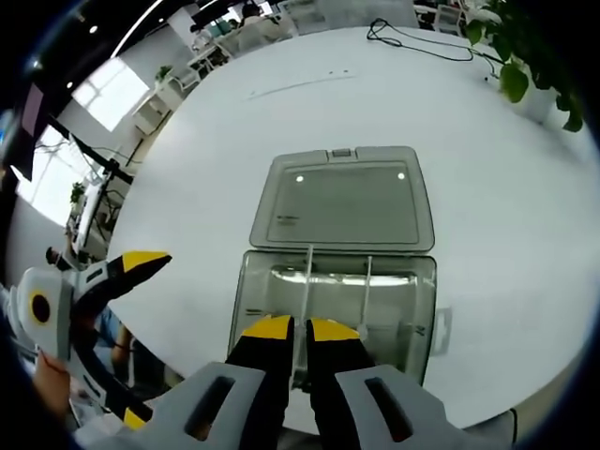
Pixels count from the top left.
**Question:** What is the Euclidean distance between point (241, 308) and point (247, 102) in centimetres? Round it.
**Answer:** 44 cm

**Question:** the depth at point (241, 308) in centimetres? Round it.
**Answer:** 16 cm

**Question:** Which of point (382, 299) and point (181, 335) is at the front, depth-wise?
**Answer:** point (382, 299)

**Question:** Quick one: depth of point (436, 228) in centimetres? Round it.
**Answer:** 17 cm

**Question:** Depth ordering question: point (181, 360) in front of point (148, 220) relative to the camera? Yes or no?
**Answer:** yes

**Question:** At what distance from the camera does point (247, 102) appear in centimetres? Round it.
**Answer:** 38 cm

